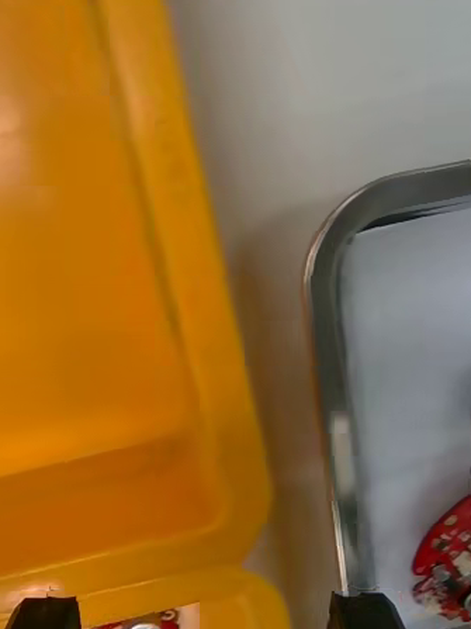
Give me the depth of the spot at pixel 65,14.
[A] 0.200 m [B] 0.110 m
[A]
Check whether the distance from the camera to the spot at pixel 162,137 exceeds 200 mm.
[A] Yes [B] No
[B]
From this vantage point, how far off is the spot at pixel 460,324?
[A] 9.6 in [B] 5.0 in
[A]
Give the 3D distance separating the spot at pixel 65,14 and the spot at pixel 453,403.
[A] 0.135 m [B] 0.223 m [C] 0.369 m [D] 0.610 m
[B]
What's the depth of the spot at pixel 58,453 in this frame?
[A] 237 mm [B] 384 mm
[A]
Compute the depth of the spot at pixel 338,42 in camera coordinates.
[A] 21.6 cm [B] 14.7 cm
[A]
